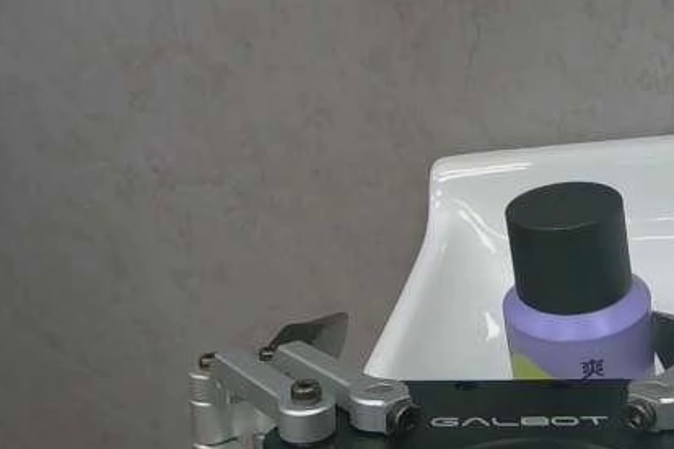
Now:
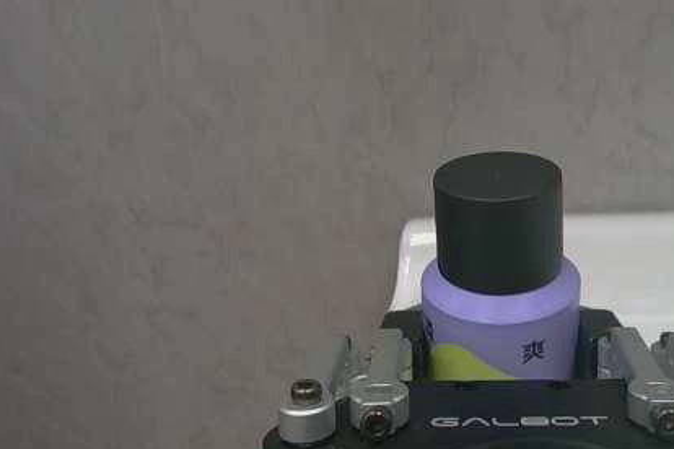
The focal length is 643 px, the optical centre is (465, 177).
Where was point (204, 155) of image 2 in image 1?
[224, 107]
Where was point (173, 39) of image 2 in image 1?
out of view
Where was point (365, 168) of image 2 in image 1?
[389, 107]
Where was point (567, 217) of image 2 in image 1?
[602, 142]
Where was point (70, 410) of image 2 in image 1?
[109, 383]
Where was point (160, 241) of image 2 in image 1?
[185, 201]
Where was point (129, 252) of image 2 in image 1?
[155, 215]
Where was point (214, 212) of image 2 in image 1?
[237, 166]
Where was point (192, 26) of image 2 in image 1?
out of view
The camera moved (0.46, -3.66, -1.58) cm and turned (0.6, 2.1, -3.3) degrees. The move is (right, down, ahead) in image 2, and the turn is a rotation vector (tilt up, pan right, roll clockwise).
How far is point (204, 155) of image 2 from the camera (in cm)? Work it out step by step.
In image 1: (224, 107)
Lens distortion: small
Corrected for the turn = (224, 107) rotated by (-0.6, -2.1, 3.3) degrees = (201, 98)
Shift in y = 98 − 155 = -57 px
Pixels from centre = 98 − 177 = -79 px
Depth = (focal length × move down − pixels from centre × move ahead) ÷ shift = (643 × (-3.66) − (-79) × (-1.58)) ÷ (-57) = (-2353.38 − 124.82) ÷ (-57) = -2478.2 ÷ (-57) = 43.5 cm
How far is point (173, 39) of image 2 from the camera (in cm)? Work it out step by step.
In image 1: out of view, so can't triangulate
Estimated depth ≈ 40.5 cm
